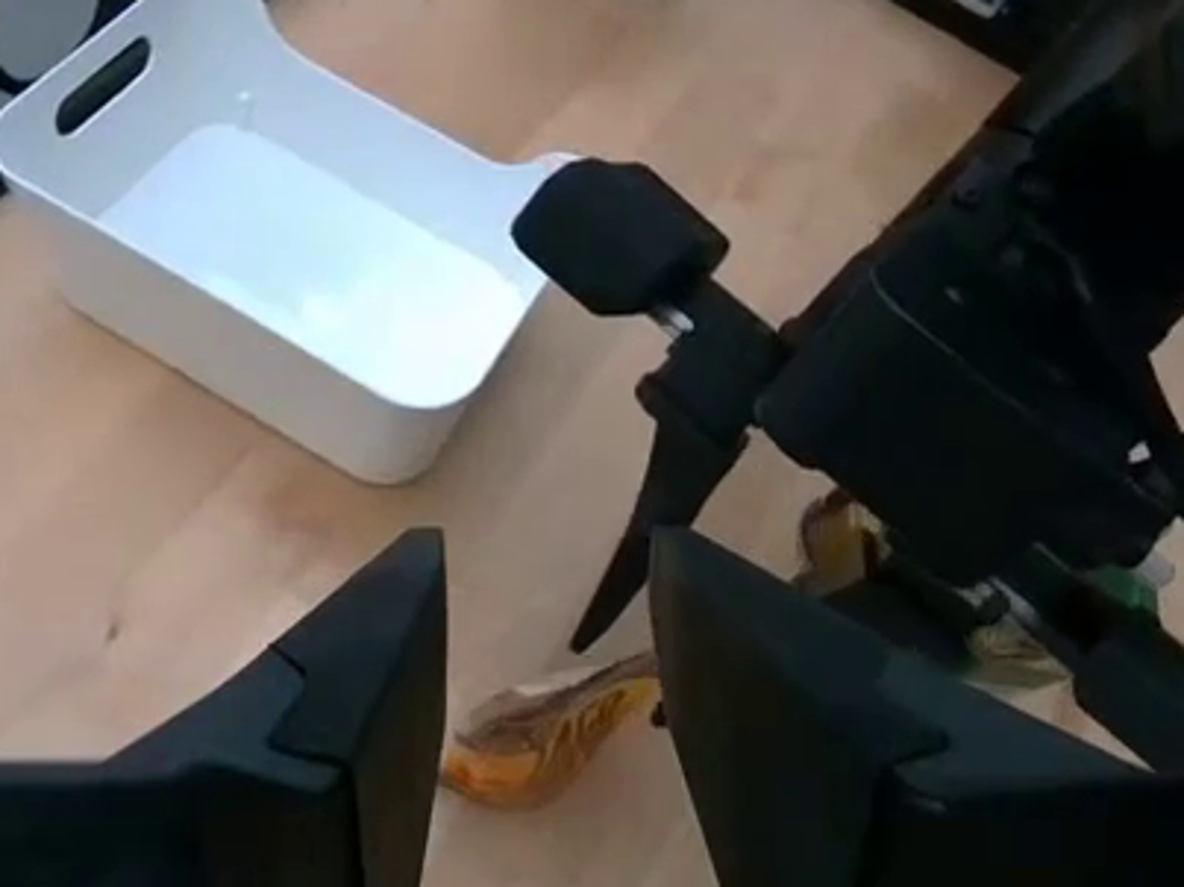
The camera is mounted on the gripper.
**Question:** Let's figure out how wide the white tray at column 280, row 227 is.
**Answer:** Somewhere near 14.3 cm.

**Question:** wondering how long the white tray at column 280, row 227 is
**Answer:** My estimate is 20.8 cm.

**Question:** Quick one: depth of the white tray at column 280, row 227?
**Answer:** The camera is 42.6 cm from the white tray at column 280, row 227.

